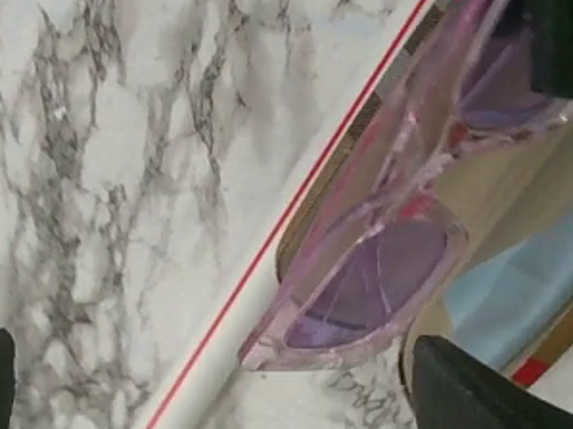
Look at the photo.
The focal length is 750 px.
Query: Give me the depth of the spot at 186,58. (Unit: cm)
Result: 35.0 centimeters.
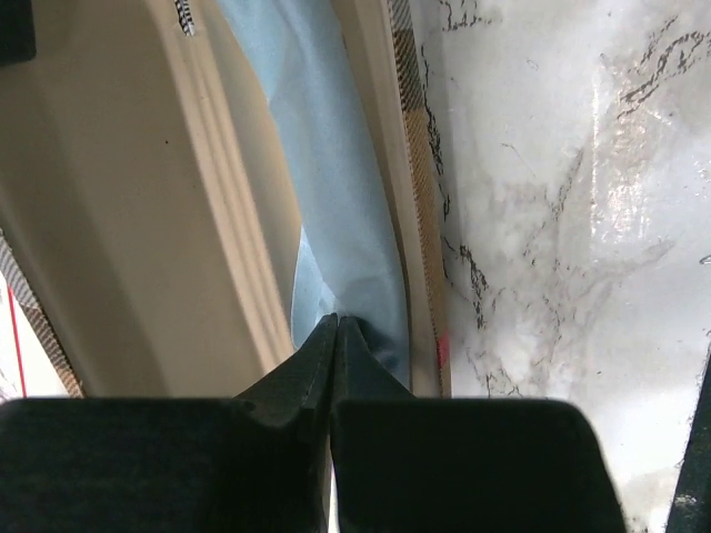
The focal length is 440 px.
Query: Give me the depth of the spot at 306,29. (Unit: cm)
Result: 10.8 centimeters.
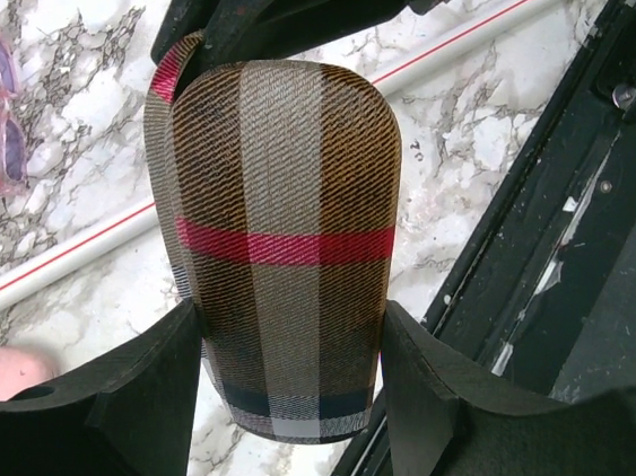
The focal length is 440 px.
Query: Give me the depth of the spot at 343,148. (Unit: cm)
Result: 10.3 centimeters.
